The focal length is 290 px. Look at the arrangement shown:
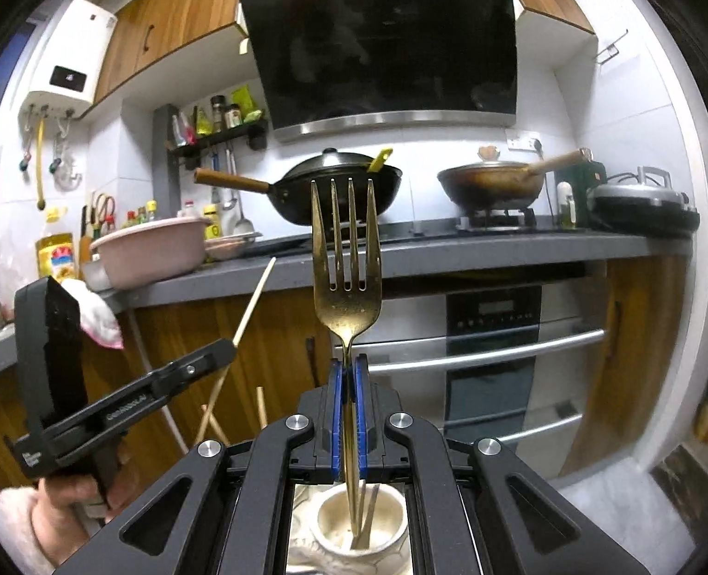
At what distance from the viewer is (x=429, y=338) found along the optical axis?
474 mm

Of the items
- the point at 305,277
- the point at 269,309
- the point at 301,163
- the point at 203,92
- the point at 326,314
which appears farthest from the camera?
the point at 203,92

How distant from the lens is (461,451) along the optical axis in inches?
2.83

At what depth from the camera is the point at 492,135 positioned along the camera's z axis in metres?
0.879

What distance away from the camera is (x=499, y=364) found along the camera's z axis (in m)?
0.472

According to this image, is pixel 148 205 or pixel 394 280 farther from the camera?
pixel 148 205

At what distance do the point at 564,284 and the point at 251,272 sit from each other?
56.6 cm

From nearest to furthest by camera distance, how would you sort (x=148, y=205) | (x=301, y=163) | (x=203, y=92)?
(x=301, y=163)
(x=148, y=205)
(x=203, y=92)

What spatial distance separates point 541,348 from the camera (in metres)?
0.415

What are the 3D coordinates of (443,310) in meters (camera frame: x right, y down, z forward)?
(0.150, 0.039, 0.462)

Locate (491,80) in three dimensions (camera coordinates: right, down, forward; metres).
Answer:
(0.478, -0.723, 0.707)

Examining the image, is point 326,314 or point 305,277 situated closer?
point 326,314

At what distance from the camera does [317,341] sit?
48.8cm

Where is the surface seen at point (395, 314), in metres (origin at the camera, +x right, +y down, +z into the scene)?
(0.068, 0.044, 0.469)

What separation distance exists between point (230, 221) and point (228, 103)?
1.568 ft

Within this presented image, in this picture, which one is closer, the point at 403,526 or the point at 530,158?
the point at 403,526

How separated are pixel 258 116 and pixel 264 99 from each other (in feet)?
0.341

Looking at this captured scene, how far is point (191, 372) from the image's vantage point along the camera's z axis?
0.152 meters

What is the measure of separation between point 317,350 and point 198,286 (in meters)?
0.245

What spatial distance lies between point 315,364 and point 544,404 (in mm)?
500

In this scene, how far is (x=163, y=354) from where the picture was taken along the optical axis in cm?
53.3

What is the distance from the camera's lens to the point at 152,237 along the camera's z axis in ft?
1.420

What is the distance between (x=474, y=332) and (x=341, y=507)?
36.7cm
